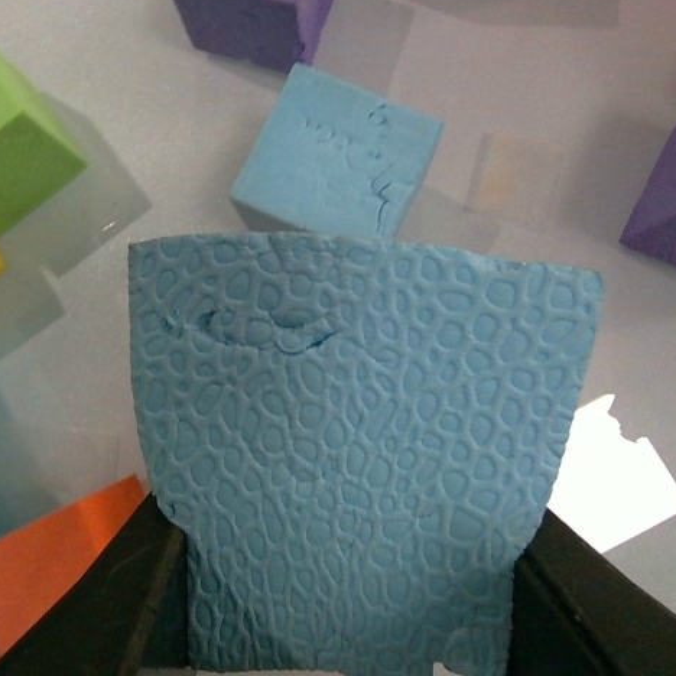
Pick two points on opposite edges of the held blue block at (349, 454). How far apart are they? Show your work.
Actual span ≈ 5.4 cm
Edge pixels: (142, 446), (559, 464)
Span in pixels = √((559 − 142)² + (464 − 446)²) = 417 px
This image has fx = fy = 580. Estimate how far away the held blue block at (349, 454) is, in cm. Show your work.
Depth = focal length × actual span ÷ span in pixels = 580 × 5.4 ÷ 417 = 7.5 cm
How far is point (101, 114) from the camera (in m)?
0.30
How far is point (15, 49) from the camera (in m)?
0.31
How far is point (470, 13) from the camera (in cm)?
27.7
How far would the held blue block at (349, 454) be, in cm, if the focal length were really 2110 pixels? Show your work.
Depth = focal length × actual span ÷ span in pixels = 2110 × 5.4 ÷ 417 = 27.3 cm
